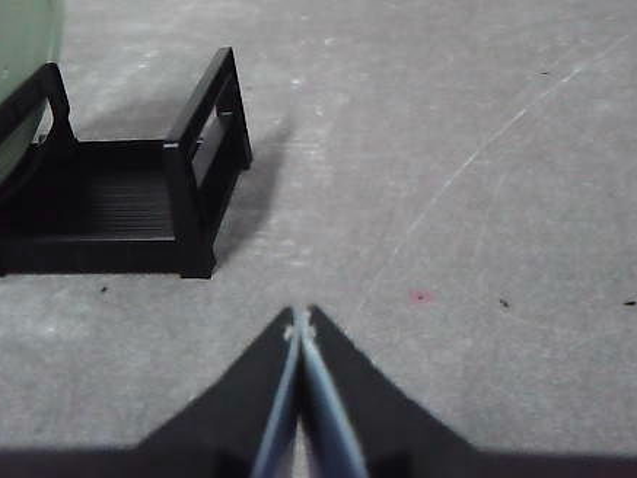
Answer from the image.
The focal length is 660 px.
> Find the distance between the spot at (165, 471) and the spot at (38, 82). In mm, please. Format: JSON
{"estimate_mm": 372}
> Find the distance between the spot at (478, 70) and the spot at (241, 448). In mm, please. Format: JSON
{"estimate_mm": 465}
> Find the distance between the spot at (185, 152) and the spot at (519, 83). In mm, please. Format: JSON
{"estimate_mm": 278}
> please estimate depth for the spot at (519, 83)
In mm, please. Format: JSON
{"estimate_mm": 473}
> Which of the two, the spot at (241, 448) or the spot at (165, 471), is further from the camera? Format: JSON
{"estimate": "spot at (241, 448)"}
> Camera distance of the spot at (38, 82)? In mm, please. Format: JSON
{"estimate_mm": 378}
